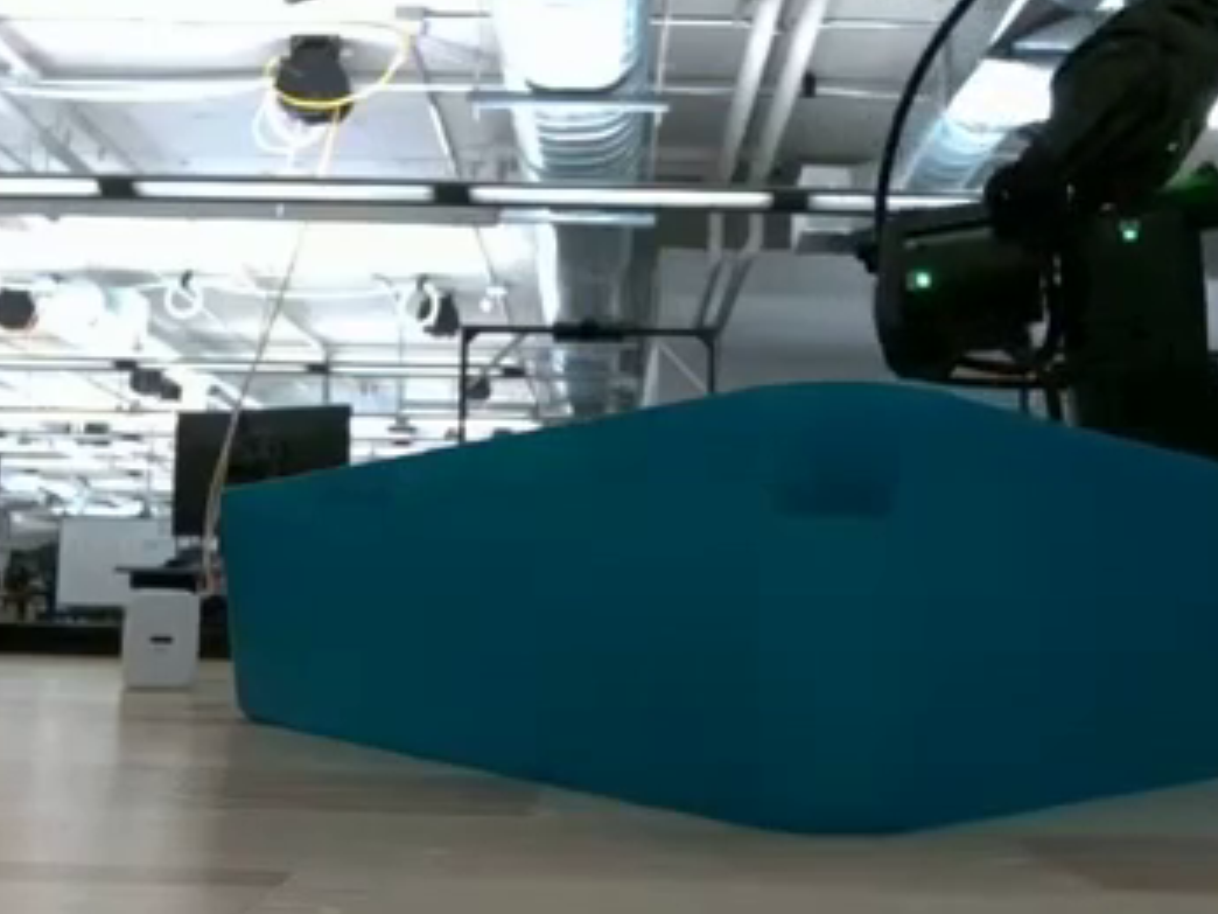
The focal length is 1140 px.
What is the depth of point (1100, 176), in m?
0.485
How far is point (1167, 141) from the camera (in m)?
0.460
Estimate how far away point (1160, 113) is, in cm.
45.4
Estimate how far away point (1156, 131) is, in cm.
45.4
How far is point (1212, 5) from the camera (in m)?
0.458
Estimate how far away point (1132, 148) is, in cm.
46.1
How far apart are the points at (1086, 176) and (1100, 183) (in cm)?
0.8
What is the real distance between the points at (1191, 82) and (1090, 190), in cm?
6.3
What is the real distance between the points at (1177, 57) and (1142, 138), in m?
0.034
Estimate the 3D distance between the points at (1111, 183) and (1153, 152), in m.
0.028
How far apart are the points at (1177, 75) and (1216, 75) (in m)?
0.017
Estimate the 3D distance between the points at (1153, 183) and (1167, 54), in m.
0.060
